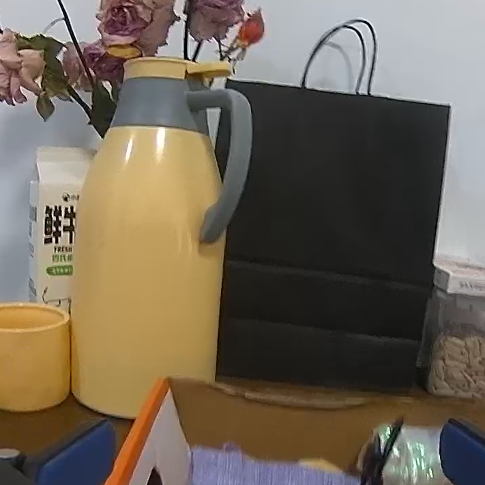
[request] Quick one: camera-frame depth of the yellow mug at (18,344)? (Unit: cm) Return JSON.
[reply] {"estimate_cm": 39.2}
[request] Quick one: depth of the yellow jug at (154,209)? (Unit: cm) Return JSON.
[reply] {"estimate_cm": 40.0}
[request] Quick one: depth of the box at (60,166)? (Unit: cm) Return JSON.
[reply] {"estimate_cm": 48.6}
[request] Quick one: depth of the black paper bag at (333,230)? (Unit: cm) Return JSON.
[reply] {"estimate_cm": 54.8}
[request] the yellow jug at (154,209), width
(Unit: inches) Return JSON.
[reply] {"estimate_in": 5.1}
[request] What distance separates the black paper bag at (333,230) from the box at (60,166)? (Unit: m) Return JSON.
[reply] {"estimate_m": 0.300}
